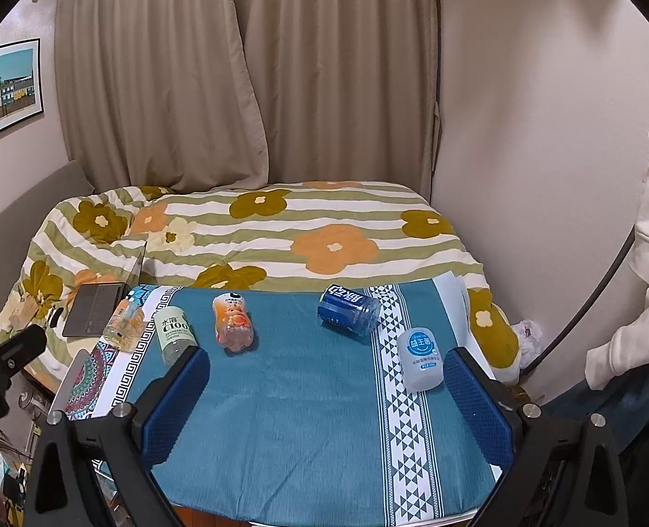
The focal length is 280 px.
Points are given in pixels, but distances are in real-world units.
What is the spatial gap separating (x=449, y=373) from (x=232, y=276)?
0.828 meters

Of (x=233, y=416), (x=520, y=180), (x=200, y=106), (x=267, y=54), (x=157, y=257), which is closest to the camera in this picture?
(x=233, y=416)

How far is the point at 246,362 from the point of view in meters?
0.404

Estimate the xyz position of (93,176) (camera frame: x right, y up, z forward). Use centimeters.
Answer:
(-144.0, 55.7, 124.6)

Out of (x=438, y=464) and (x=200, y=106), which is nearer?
(x=438, y=464)

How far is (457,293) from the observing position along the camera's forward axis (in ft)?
1.555

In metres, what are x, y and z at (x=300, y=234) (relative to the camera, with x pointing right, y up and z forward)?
(-0.086, 0.105, 1.020)

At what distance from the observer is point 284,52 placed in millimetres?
1090

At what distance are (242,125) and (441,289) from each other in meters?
1.180

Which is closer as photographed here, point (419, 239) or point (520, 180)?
point (520, 180)

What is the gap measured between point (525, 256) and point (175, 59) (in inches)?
68.98

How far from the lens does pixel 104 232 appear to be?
101.0cm

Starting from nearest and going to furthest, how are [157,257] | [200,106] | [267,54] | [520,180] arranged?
[520,180] → [157,257] → [267,54] → [200,106]

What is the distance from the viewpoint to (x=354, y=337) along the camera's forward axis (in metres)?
0.443

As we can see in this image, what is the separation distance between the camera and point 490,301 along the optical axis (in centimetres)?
63.0

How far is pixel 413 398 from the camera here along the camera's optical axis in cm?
34.9

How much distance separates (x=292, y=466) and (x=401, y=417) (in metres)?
0.158

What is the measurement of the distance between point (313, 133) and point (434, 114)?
65.3 centimetres

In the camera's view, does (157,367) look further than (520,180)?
No

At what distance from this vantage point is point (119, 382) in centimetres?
34.9

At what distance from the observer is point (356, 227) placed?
3.442 feet

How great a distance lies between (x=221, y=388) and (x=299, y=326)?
0.546 feet

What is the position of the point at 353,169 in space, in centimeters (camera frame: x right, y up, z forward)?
(16.3, 53.3, 151.6)
